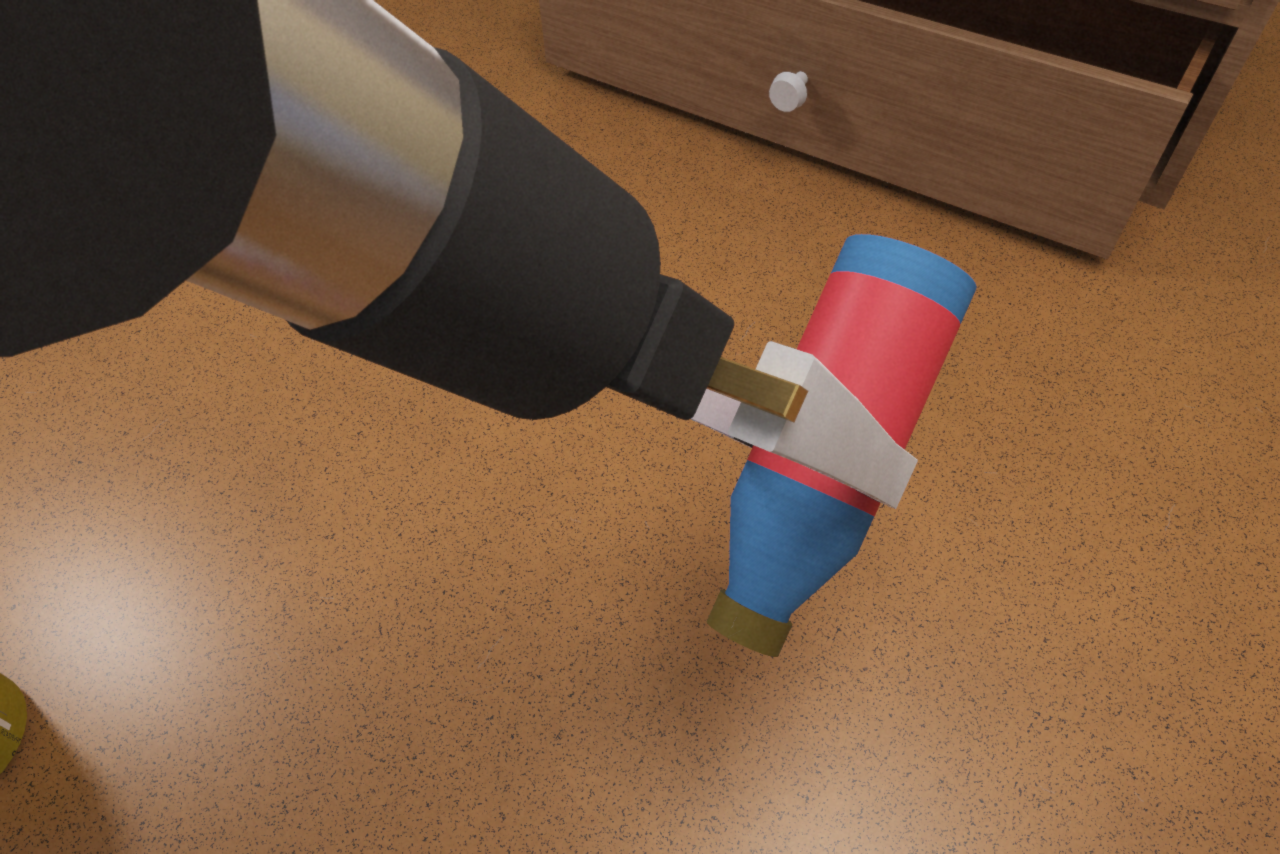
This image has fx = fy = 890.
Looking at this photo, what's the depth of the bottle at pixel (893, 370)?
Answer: 0.314 meters
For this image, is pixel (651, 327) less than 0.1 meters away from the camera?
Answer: no
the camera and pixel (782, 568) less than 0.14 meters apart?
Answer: no
